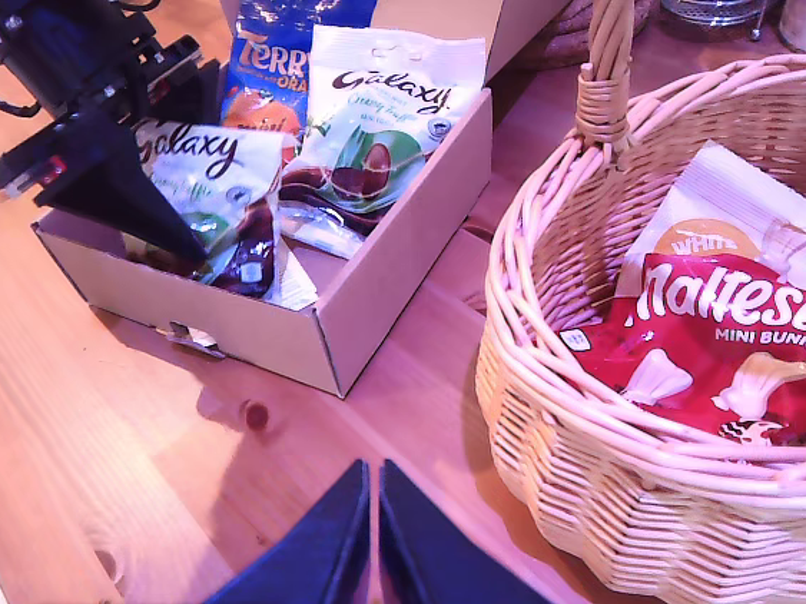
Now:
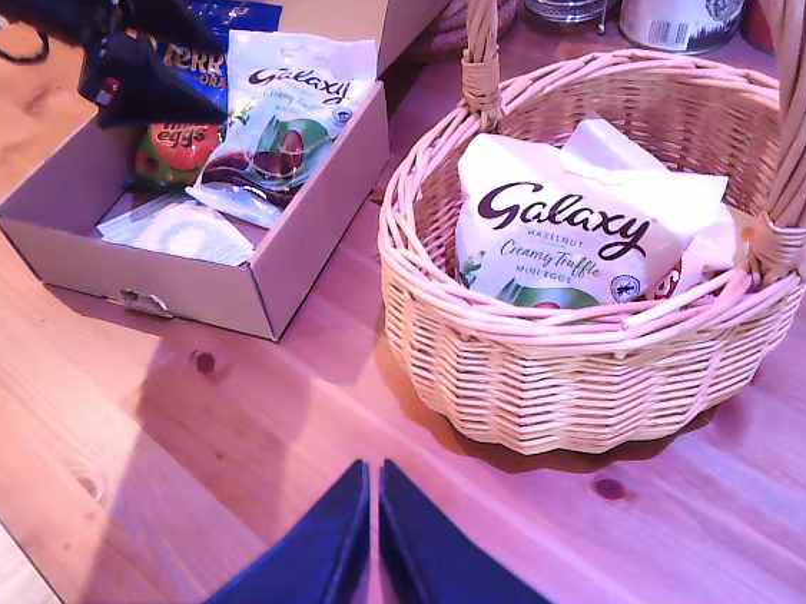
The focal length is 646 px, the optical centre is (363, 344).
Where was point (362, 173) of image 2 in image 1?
[458, 198]
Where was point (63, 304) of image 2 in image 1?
[108, 330]
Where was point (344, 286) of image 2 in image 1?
[427, 334]
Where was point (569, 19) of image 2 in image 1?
[714, 21]
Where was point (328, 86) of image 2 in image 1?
[425, 93]
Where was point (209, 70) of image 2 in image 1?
[290, 72]
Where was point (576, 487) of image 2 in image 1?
out of view
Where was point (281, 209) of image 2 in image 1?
[359, 236]
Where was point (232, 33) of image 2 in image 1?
[317, 30]
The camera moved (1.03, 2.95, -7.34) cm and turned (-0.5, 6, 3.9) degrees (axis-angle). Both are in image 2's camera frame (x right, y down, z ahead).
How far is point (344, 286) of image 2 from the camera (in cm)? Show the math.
Match in image 1: (427, 334)
Lens distortion: small
Corrected for the turn = (427, 334) rotated by (0.5, -6, -3.9) degrees = (358, 326)
Shift in y = 326 - 286 = 40 px
Pixels from centre = 326 - 344 = -18 px
Depth = (focal length · move down - pixels from centre · move ahead) / shift = (646 · 2.95 - (-18) · (-7.34)) / 40 = (1905.7 - 132.12) / 40 = 1773.58 / 40 = 44.3 cm
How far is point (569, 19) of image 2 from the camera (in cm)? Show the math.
Match in image 1: (714, 21)
Lens distortion: small
Corrected for the turn = (714, 21) rotated by (0.5, -6, -3.9) degrees = (611, 9)
Shift in x = 611 - 569 = 42 px
Pixels from centre = 611 - 363 = 248 px
Depth = (focal length · move right - pixels from centre · move ahead) / shift = (646 · 1.03 - 248 · (-7.34)) / 42 = (665.38 - (-1820.32)) / 42 = 2485.7 / 42 = 59.2 cm
